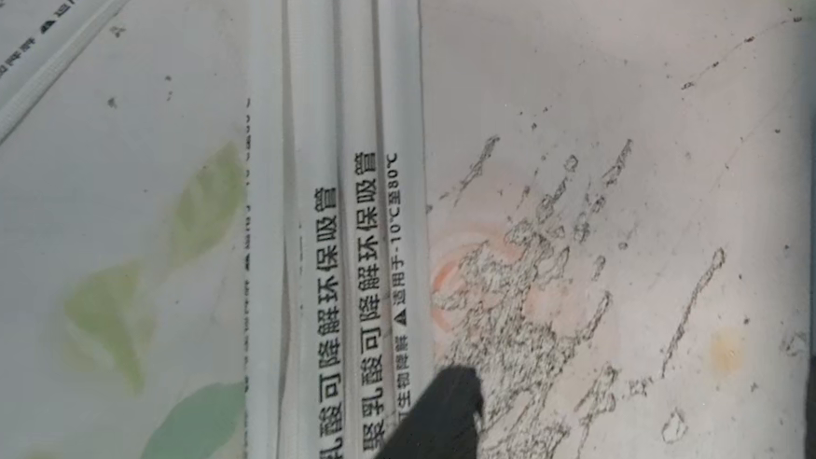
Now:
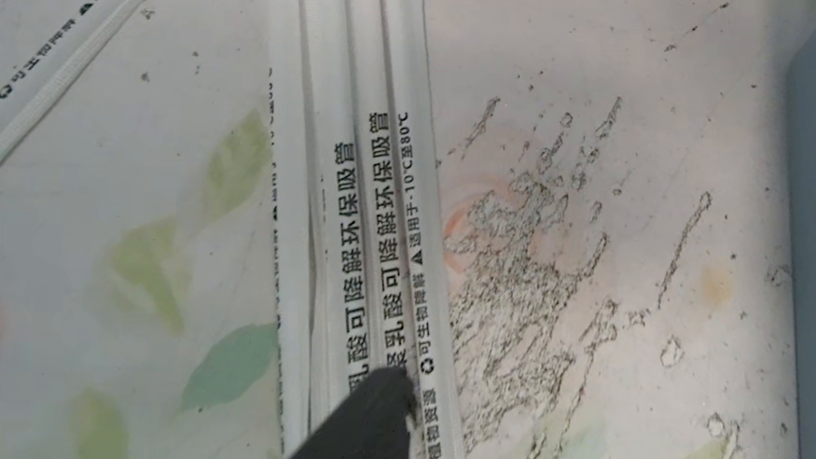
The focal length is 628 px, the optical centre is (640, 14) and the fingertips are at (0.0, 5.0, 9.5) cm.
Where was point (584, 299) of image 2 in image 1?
[581, 364]
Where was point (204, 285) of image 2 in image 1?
[168, 338]
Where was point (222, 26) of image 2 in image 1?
[198, 48]
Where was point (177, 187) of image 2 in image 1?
[142, 228]
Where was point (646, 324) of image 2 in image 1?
[648, 394]
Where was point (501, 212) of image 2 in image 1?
[495, 265]
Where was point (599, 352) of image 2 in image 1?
[595, 424]
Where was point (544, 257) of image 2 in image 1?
[540, 316]
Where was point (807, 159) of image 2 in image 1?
out of view
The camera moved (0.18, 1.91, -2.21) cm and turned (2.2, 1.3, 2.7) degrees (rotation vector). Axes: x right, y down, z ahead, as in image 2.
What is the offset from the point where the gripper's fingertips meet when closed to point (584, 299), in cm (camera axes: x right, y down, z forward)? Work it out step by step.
Match in image 1: (581, 364)
Lens distortion: small
Corrected for the turn = (581, 364) rotated by (-2.2, -1.3, -2.7) degrees = (583, 400)
Disparity in y = 400 − 299 = 101 px
Pixels from centre = 400 − 14 = 386 px
Depth = (focal length × move down − pixels from centre × move ahead) ÷ disparity = (628 × 1.91 − 386 × (-2.21)) ÷ 101 = (1199.48 − (-853.06)) ÷ 101 = 2052.54 ÷ 101 = 20.3 cm
Right of the camera ≈ -1.8 cm
Down from the camera ≈ 8.6 cm
Offset = (right, down, depth) − fingertips = (-1.8, 8.6, 20.3) − (0.0, 5.0, 9.5) = (-1.8, 3.6, 10.8) cm
Between the fingers? no
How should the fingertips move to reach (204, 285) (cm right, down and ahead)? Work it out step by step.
Match in image 1: (168, 338)
Lens distortion: small
Corrected for the turn = (168, 338) rotated by (-2.2, -1.3, -2.7) degrees = (152, 399)
Disparity in y = 399 − 285 = 114 px
Pixels from centre = 399 − 14 = 385 px
Depth = (focal length × move down − pixels from centre × move ahead) ÷ disparity = (628 × 1.91 − 385 × (-2.21)) ÷ 114 = (1199.48 − (-850.85)) ÷ 114 = 2050.33 ÷ 114 = 18.0 cm
Right of the camera ≈ -12.5 cm
Down from the camera ≈ 7.2 cm
Offset = (right, down, depth) − fingertips = (-12.5, 7.2, 18.0) − (0.0, 5.0, 9.5) = (-12.5, 2.2, 8.5) cm
Between the fingers? no
